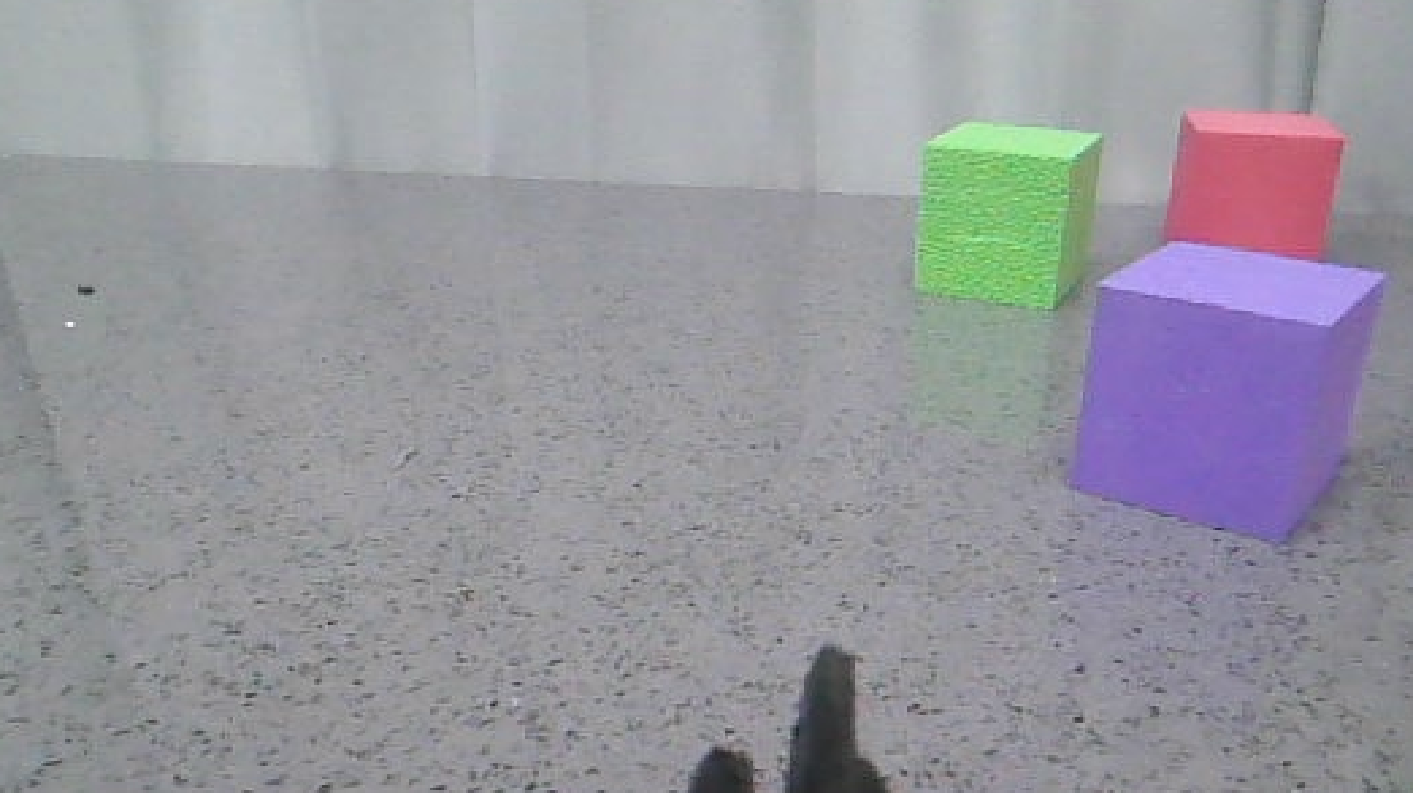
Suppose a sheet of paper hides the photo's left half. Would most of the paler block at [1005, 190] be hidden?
no
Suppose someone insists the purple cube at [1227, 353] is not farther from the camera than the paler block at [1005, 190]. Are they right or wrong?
right
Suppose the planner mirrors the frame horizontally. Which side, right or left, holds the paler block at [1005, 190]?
left
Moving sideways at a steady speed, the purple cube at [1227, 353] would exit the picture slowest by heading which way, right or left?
left
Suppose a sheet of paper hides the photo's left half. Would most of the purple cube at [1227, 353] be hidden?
no
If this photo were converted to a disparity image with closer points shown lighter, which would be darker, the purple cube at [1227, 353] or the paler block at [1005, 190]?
the paler block
